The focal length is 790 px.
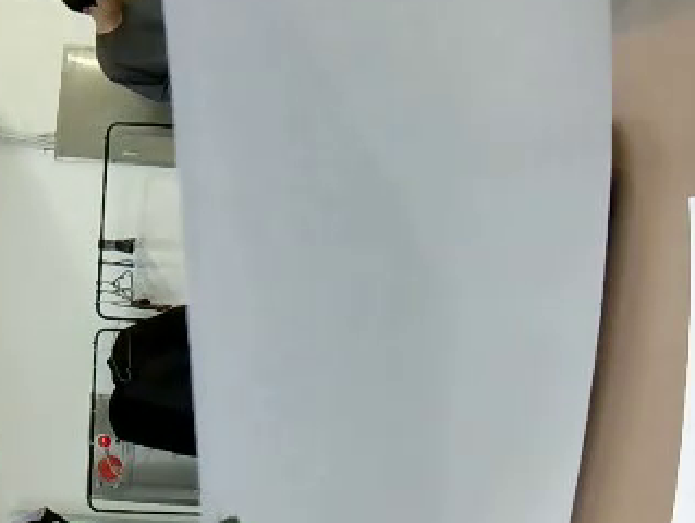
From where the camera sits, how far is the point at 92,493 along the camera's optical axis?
165.64 inches

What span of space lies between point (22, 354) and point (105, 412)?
0.58m

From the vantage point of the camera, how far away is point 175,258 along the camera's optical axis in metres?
4.18

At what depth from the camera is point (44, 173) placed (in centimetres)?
404.0

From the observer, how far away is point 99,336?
415.4cm

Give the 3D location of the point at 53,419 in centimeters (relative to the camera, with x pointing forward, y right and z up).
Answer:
(414.6, -164.9, -88.4)

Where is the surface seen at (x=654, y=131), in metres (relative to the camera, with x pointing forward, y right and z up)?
(0.405, 0.168, 0.072)

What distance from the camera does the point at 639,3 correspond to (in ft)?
5.89

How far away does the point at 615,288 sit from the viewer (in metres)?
0.44

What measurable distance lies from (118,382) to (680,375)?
4.00 meters

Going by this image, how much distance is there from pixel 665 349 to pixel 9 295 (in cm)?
418.8

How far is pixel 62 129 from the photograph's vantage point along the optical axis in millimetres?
4025

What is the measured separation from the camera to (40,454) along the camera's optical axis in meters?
4.15

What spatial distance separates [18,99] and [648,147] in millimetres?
4163

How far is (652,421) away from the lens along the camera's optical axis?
1.262ft

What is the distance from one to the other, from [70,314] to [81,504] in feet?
3.69

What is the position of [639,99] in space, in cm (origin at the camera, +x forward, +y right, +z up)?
(42.0, 16.6, 9.3)
